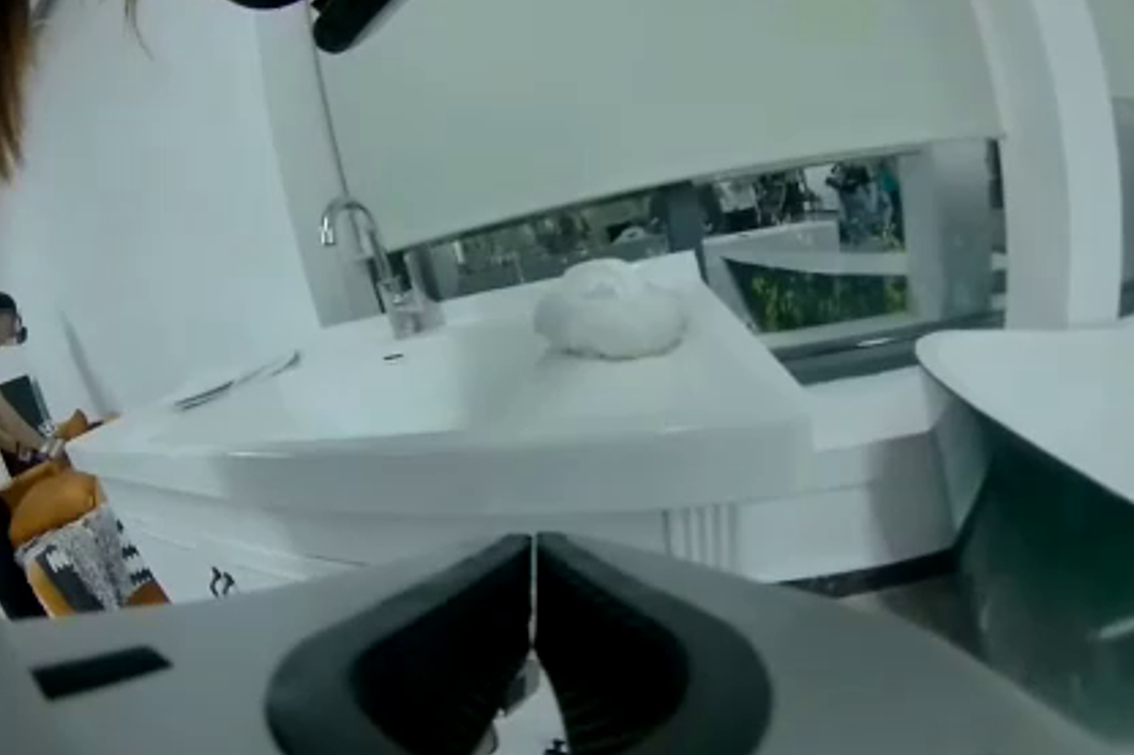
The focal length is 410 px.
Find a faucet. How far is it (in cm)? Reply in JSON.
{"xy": [402, 306], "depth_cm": 70.0}
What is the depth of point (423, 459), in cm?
22.6
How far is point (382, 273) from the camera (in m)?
0.689
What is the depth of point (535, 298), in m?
0.689
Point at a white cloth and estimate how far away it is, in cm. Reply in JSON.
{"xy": [611, 306], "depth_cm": 39.7}
